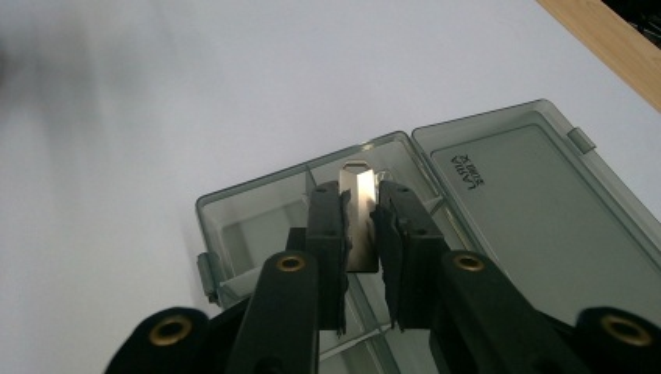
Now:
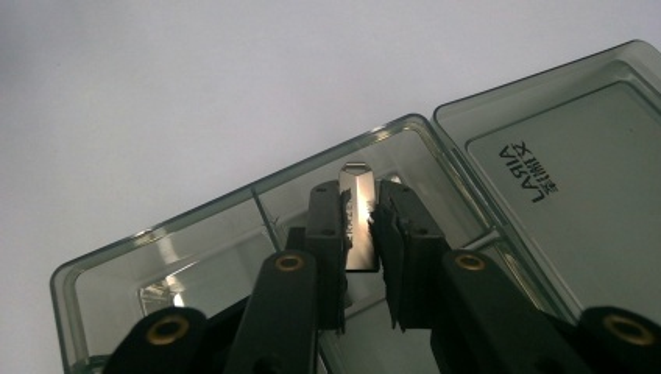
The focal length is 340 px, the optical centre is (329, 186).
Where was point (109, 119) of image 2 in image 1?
[199, 121]
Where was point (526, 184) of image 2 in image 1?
[465, 179]
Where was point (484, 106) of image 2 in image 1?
[444, 131]
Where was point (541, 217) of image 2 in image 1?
[475, 201]
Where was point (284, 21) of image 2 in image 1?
[318, 65]
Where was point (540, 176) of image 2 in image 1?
[474, 175]
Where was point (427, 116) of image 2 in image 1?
[408, 133]
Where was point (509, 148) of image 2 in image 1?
[457, 157]
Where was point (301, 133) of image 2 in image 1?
[327, 140]
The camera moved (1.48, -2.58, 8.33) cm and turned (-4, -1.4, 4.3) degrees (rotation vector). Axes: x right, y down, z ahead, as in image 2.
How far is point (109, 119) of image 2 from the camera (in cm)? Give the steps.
Match in image 1: (199, 121)
Lens distortion: small
With the camera's turn undone = (199, 121) rotated by (4, 1.4, -4.3) degrees = (201, 107)
Disparity in x = 201 - 109 = 92 px
Pixels from centre = 201 - 329 = -128 px
Depth = (focal length * move right - pixels from centre * move ahead) / disparity = (340 * 1.48 - (-128) * 8.33) / 92 = (503.2 - (-1066.24)) / 92 = 1569.44 / 92 = 17.1 cm
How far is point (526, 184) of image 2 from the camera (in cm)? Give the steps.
Match in image 1: (465, 179)
Lens distortion: small
With the camera's turn undone = (465, 179) rotated by (4, 1.4, -4.3) degrees = (474, 144)
Disparity in x = 474 - 526 = -52 px
Pixels from centre = 474 - 329 = 145 px
Depth = (focal length * move right - pixels from centre * move ahead) / disparity = (340 * 1.48 - 145 * 8.33) / (-52) = (503.2 - 1207.85) / (-52) = -704.65 / (-52) = 13.6 cm
